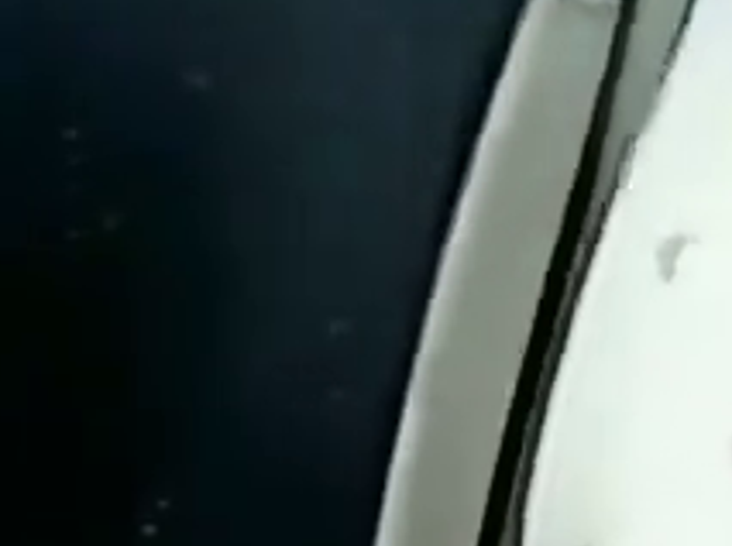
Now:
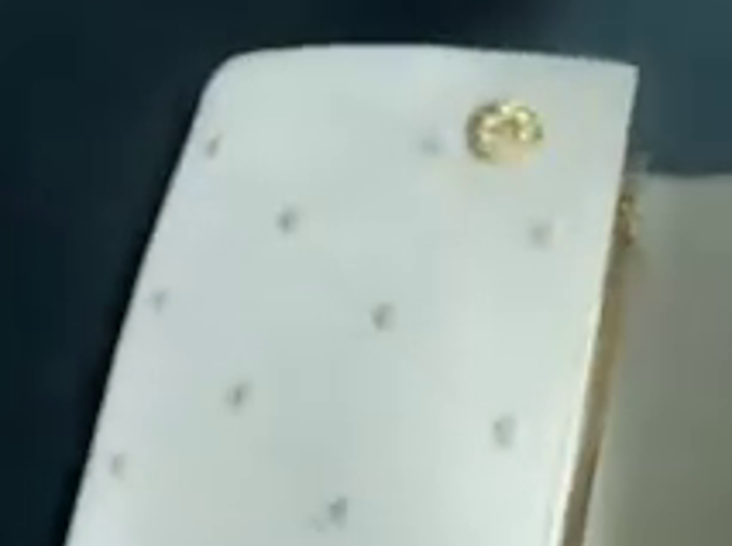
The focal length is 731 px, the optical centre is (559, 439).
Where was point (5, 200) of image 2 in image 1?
[151, 84]
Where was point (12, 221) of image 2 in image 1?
[168, 118]
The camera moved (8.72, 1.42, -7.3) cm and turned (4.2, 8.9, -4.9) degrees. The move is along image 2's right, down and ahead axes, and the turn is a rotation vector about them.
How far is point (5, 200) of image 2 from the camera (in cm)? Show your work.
Match in image 1: (151, 84)
Lens distortion: too large to triangulate
Depth ≈ 15.7 cm
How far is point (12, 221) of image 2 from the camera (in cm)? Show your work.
Match in image 1: (168, 118)
Lens distortion: too large to triangulate
Depth ≈ 16.0 cm
